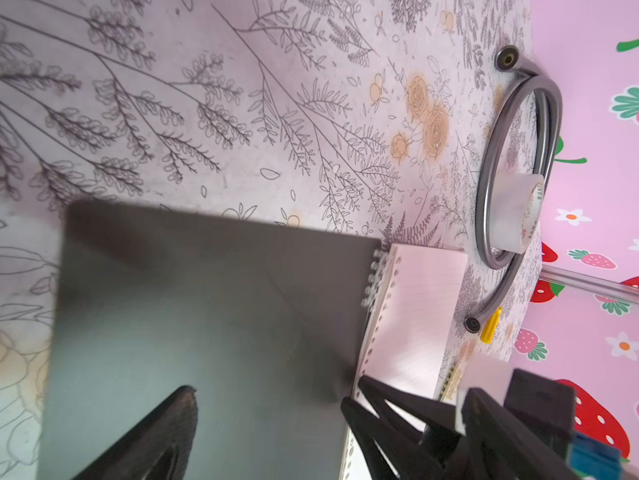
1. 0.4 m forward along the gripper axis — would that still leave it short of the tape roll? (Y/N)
N
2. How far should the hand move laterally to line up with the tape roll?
right by 0.219 m
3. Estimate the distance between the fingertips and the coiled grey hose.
0.315 m
